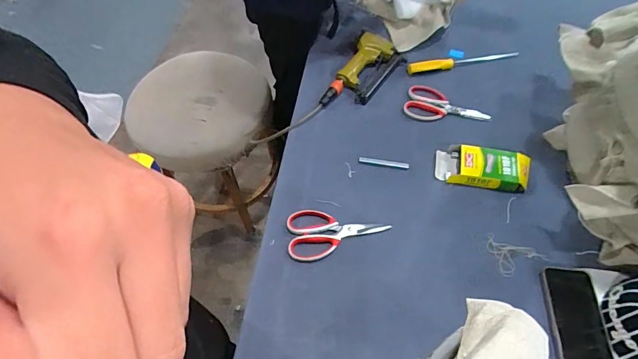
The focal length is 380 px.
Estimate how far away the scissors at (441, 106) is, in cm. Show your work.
Edges: (408, 100), (489, 120)
Physical size across the view ≈ 19.5 cm
Size in the image = √((489 - 408)² + (120 - 100)²) = 83 px
Depth = focal length × physical size / size in the image = 380 × 19.5 / 83 = 89.3 cm
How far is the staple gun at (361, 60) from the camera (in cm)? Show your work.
Edges: (369, 31), (324, 105)
Physical size across the view ≈ 21.3 cm
Size in the image = √((369 - 324)² + (105 - 31)²) = 87 px
Depth = focal length × physical size / size in the image = 380 × 21.3 / 87 = 93.0 cm
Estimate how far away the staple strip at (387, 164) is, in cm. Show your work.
Edges: (358, 159), (409, 167)
Physical size across the view ≈ 11.0 cm
Size in the image = √((409 - 358)² + (167 - 159)²) = 52 px
Depth = focal length × physical size / size in the image = 380 × 11.0 / 52 = 80.4 cm
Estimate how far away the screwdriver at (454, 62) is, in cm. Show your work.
Edges: (406, 69), (519, 53)
Physical size across the view ≈ 28.3 cm
Size in the image = √((519 - 406)² + (69 - 53)²) = 114 px
Depth = focal length × physical size / size in the image = 380 × 28.3 / 114 = 94.3 cm
